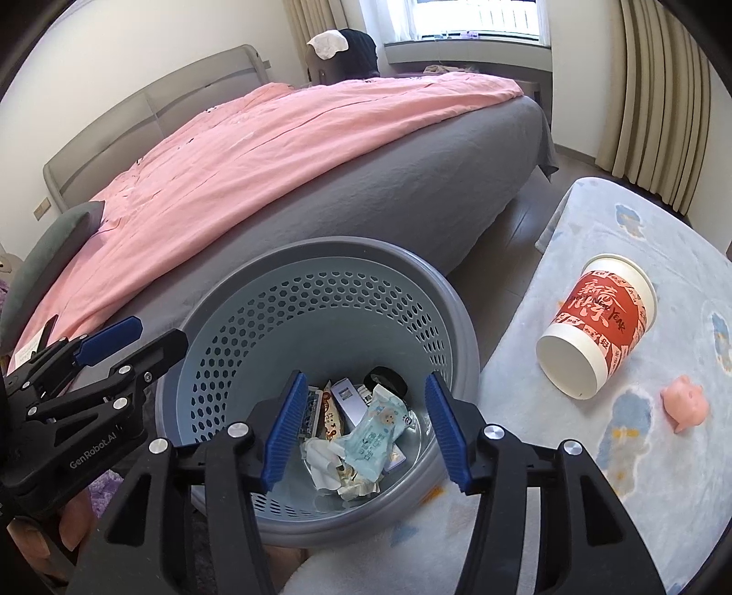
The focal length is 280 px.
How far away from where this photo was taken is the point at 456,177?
0.454m

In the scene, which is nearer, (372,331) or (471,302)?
(372,331)

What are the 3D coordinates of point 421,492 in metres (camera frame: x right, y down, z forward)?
(0.029, 0.098, 0.122)

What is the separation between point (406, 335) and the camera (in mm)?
298

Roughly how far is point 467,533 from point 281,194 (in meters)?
0.375

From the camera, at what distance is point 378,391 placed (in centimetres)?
36.2

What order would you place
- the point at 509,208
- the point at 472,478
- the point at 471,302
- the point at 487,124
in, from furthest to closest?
1. the point at 509,208
2. the point at 471,302
3. the point at 487,124
4. the point at 472,478

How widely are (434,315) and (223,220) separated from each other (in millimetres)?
256

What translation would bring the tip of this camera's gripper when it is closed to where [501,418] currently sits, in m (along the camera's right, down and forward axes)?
(0.083, 0.034, 0.023)

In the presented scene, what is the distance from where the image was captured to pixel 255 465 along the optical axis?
6.5cm

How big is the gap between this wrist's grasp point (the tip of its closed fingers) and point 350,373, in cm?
28.9

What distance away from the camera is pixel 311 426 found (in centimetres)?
39.3

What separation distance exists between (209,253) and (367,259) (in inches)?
7.42

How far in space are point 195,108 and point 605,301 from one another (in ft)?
7.659

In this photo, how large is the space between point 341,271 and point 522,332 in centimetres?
18.5

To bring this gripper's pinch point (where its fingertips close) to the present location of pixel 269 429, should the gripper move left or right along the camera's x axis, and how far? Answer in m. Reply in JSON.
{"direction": "left", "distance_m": 0.032}

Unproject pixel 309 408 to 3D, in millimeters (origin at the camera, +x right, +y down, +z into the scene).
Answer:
(-86, 155, 402)

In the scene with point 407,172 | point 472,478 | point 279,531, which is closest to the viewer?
point 472,478

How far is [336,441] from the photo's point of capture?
333 millimetres

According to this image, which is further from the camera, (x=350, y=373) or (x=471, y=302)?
(x=471, y=302)

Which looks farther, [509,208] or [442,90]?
[509,208]

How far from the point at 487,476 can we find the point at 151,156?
6.540ft

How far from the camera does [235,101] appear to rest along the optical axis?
1.351 metres

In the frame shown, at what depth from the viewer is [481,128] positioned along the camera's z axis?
484 mm

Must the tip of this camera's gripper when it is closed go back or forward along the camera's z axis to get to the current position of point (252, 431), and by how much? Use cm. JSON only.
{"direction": "back", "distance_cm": 5.6}

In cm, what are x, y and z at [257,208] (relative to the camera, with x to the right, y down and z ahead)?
(-13.2, -11.9, 30.8)

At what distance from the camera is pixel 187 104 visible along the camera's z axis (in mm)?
1305
